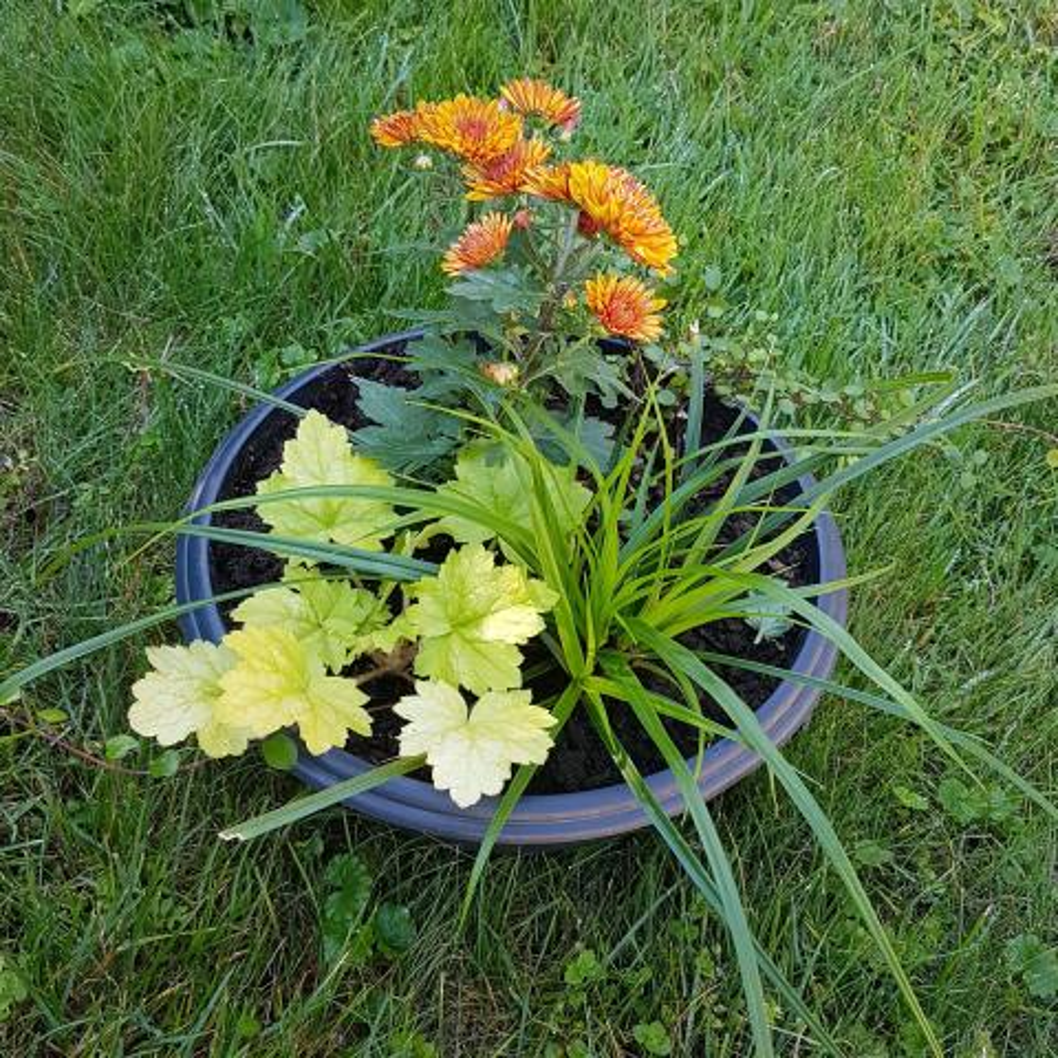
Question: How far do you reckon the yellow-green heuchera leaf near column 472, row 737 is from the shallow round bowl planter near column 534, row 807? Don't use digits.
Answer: Six centimetres.

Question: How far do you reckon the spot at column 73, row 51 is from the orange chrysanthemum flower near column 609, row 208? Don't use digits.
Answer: Sixty-eight centimetres.

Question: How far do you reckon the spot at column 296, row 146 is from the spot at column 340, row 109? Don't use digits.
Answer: Five centimetres.

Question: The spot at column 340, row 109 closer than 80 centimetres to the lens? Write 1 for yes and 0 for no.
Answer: 0

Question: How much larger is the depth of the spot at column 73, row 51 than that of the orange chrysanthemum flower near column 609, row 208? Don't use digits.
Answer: Fifty-three centimetres.

